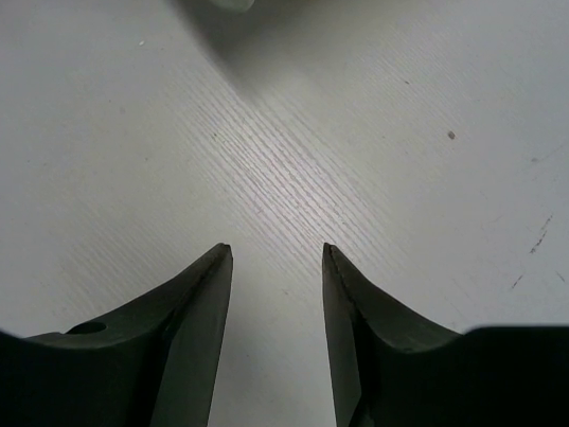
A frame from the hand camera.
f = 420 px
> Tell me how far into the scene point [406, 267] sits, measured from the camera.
By my estimate, point [406, 267] is 317 millimeters from the camera.
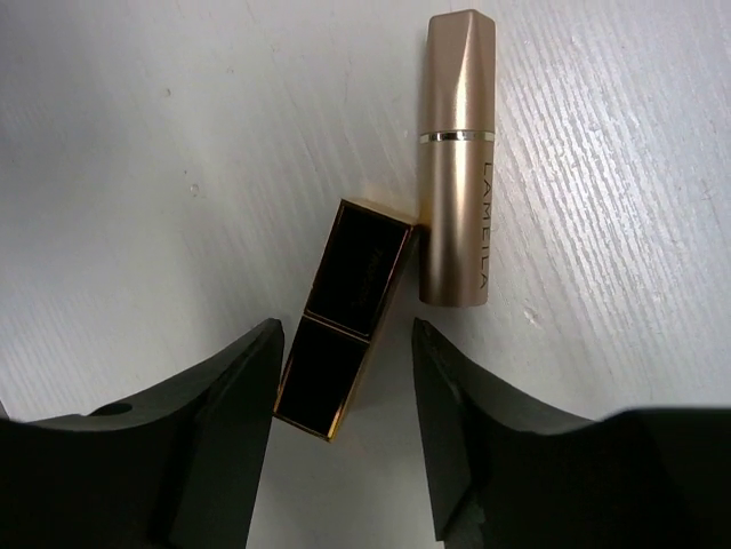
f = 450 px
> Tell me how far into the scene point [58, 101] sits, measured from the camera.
By my estimate, point [58, 101] is 165 millimeters from the camera.
